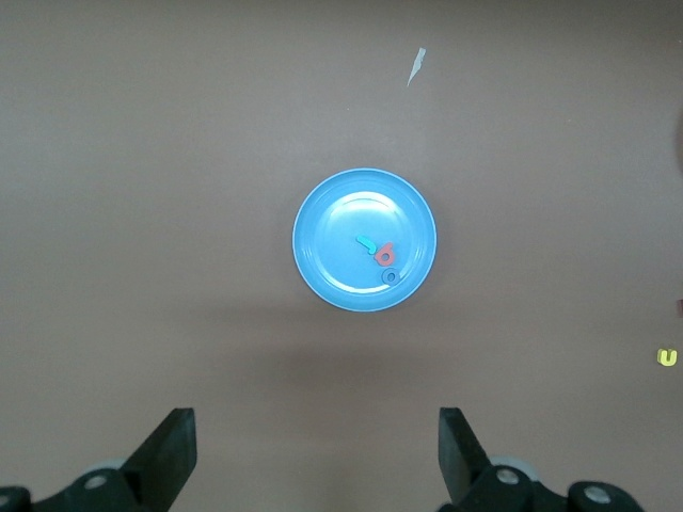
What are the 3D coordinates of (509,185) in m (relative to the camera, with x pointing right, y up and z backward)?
(0.234, 0.107, -0.585)

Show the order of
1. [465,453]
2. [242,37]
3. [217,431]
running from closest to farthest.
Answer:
1. [465,453]
2. [242,37]
3. [217,431]

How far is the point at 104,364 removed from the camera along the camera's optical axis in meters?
0.603

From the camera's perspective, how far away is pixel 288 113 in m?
0.572

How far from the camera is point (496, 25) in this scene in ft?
1.849

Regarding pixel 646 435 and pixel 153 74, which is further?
pixel 646 435

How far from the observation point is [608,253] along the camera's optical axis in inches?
23.43

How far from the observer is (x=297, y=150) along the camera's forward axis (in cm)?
57.7

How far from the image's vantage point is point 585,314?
1.979ft

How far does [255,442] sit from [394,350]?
249mm

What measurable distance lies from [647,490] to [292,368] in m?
0.573

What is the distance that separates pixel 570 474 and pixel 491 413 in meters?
0.159

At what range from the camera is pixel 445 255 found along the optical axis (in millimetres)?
594

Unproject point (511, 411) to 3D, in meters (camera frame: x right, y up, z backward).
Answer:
(0.250, -0.225, -0.615)

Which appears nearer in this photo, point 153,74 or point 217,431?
point 153,74

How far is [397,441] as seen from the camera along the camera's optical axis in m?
0.616

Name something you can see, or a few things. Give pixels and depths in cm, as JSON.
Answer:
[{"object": "blue plate", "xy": [331, 229], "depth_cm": 58.2}]

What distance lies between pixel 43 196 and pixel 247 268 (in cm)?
30.4
